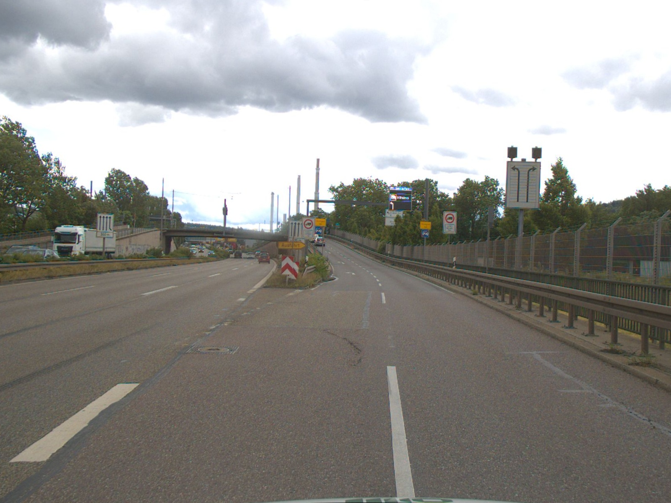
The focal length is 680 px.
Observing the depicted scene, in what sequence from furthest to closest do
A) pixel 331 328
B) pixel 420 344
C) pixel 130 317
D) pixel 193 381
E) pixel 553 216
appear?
1. pixel 553 216
2. pixel 130 317
3. pixel 331 328
4. pixel 420 344
5. pixel 193 381

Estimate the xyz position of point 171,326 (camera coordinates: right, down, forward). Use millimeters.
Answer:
(-3334, 1457, 13935)

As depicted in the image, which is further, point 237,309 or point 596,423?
point 237,309

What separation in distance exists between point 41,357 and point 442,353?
586 centimetres

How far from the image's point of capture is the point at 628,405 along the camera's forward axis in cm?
697

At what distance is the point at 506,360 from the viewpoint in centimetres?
993

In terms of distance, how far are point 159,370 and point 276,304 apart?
1107 cm

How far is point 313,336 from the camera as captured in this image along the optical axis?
1239 centimetres

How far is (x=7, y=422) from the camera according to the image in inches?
239

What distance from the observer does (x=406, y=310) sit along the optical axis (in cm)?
1875

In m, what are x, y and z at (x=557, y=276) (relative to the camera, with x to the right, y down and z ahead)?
(6.01, 0.65, 18.13)

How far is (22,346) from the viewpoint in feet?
35.5

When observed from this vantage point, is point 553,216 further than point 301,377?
Yes

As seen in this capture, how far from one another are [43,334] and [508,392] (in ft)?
28.8

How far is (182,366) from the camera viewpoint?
9.01 meters

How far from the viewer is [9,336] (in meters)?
12.2

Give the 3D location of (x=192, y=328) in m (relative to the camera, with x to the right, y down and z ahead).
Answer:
(-2.83, 1.46, 13.55)

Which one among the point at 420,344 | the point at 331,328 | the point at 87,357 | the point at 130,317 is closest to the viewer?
the point at 87,357

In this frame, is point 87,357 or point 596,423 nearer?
point 596,423

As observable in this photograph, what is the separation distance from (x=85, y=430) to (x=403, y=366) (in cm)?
455

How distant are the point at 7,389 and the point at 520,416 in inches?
213

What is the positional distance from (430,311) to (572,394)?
11.1 meters

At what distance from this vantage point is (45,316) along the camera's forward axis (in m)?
16.0
